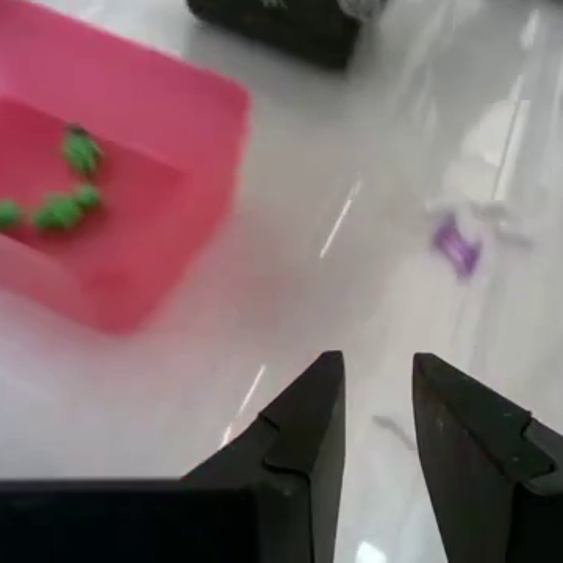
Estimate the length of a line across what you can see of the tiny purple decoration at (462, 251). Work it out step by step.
Actual span ≈ 3.1 cm
Endpoints: (439, 229), (476, 265)
Span in pixels = √((476 - 439)² + (265 - 229)²) = 52 px
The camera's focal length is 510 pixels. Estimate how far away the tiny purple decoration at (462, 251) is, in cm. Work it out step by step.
Depth = focal length · actual span / span in pixels = 510 · 3.1 / 52 = 30.4 cm
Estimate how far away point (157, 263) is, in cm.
21.8
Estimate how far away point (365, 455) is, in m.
0.225
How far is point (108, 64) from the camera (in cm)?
26.0
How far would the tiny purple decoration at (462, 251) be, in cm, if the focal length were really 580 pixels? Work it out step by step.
Depth = focal length · actual span / span in pixels = 580 · 3.1 / 52 = 34.6 cm
